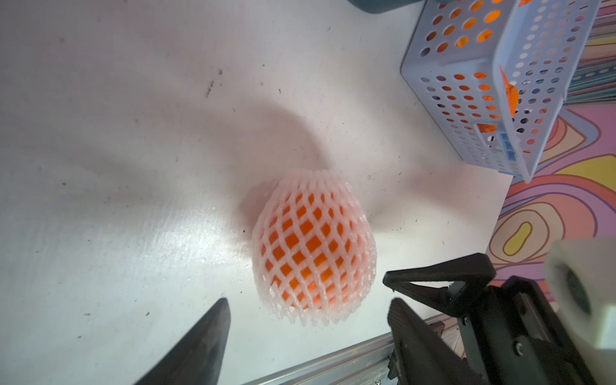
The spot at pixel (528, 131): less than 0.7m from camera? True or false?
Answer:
True
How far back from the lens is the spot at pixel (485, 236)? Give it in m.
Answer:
0.529m
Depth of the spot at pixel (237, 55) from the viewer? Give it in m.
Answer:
0.128m
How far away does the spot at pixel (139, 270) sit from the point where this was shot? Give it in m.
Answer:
0.125m
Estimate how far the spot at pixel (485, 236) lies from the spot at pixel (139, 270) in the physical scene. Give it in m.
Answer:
0.674m
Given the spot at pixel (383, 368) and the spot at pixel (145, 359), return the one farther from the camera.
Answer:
The spot at pixel (383, 368)
